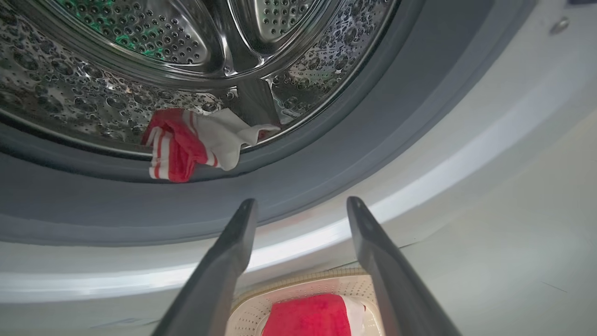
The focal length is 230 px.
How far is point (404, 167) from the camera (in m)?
0.174
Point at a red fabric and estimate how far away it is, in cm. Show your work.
Pixel: (309, 316)
Opposite edges: (270, 315), (346, 315)
Size in the image = 346 - 270 = 76 px
Real size ≈ 10.9 cm
Distance from the camera = focal length × real size / size in the image = 230 × 10.9 / 76 = 33.0 cm
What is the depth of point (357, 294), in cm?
34.8
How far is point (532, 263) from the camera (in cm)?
42.7
